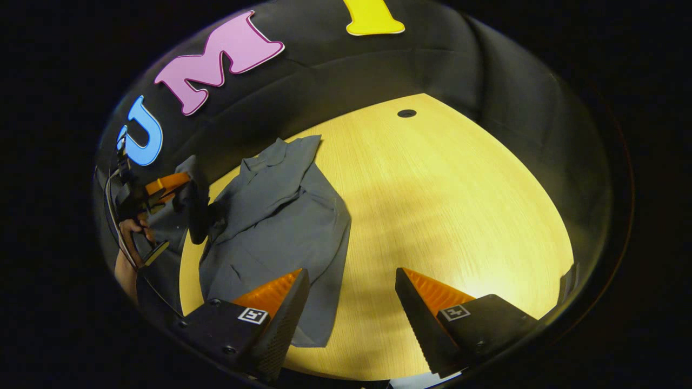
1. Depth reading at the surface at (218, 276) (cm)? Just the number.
28.1
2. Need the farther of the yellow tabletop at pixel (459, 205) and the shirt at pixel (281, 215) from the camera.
shirt
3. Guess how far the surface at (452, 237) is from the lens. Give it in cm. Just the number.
19.4
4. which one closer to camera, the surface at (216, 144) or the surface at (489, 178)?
surface at (489, 178)
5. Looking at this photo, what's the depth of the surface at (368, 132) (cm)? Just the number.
40.6
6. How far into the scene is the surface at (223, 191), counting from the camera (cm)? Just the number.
52.8
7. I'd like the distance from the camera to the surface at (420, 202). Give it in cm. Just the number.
24.4
